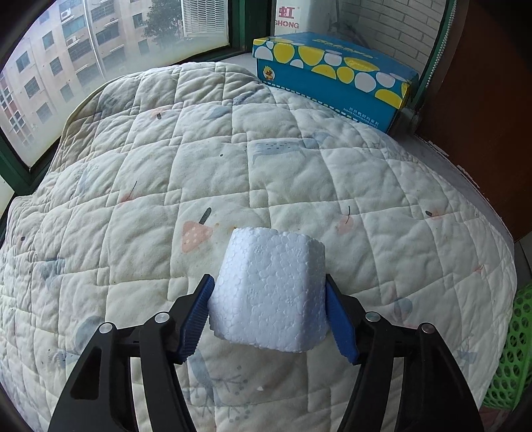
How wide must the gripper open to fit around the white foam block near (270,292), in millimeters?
61 millimeters
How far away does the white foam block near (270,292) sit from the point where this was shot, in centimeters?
9.8 centimeters
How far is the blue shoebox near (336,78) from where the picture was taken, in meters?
0.187 meters
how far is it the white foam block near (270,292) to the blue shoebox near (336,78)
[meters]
0.242 meters
